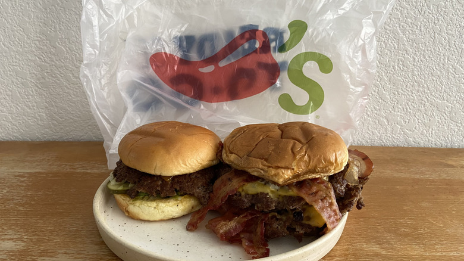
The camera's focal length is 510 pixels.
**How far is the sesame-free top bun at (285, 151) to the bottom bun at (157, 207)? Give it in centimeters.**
12.8 cm.

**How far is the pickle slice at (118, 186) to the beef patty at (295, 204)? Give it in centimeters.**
17.0 cm.

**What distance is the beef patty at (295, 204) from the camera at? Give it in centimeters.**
42.5 cm.

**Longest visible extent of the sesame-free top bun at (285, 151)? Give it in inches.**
4.1 in.

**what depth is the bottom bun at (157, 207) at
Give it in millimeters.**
460 mm.

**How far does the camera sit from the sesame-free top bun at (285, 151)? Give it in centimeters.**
42.5 cm.

